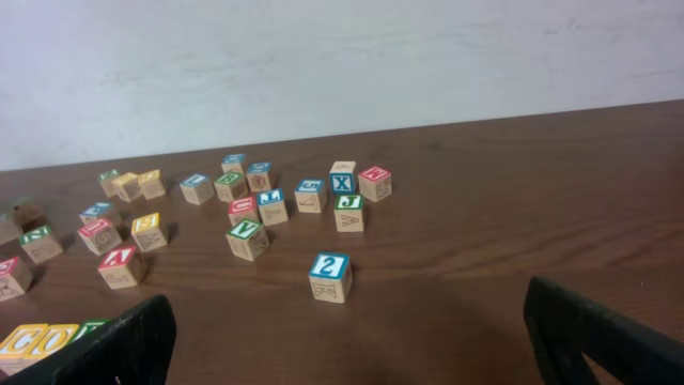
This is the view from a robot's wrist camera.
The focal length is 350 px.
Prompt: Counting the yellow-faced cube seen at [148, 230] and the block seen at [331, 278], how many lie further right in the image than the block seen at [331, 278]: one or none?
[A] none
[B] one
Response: [A] none

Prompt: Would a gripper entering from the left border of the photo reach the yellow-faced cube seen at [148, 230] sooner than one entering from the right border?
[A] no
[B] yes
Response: [B] yes

